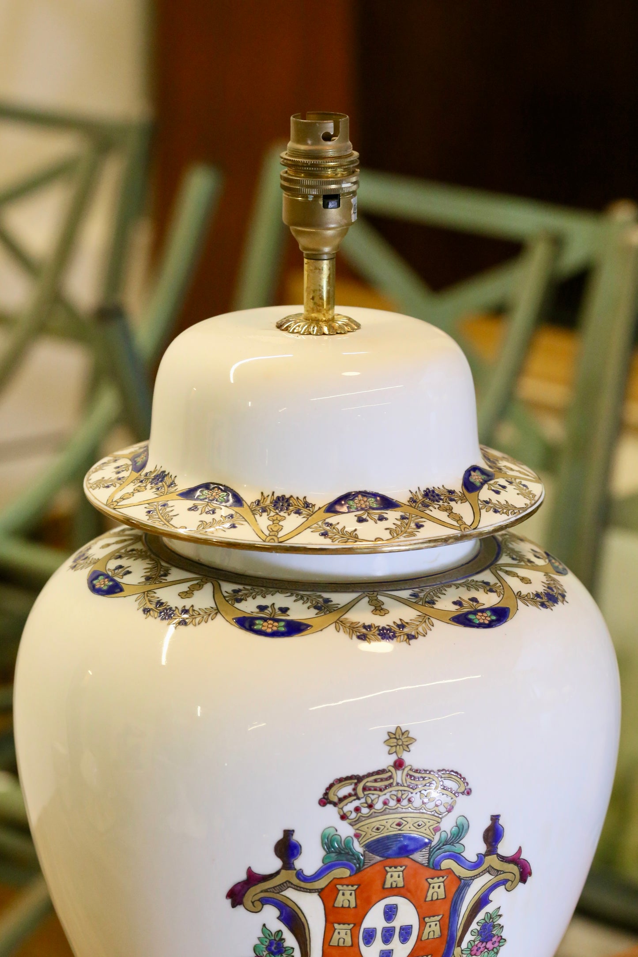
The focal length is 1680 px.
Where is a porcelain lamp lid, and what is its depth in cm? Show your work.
Pixel: (315, 440)
Edges: (93, 467), (541, 482)
Size in pixels = √((541 - 93)² + (482 - 467)²) = 448 px
True size ≈ 16.0 cm
Depth = focal length · true size / size in pixels = 1680 · 16.0 / 448 = 60.0 cm
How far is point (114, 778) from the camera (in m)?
0.578
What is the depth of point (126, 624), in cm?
59.3
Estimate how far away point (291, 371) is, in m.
0.595
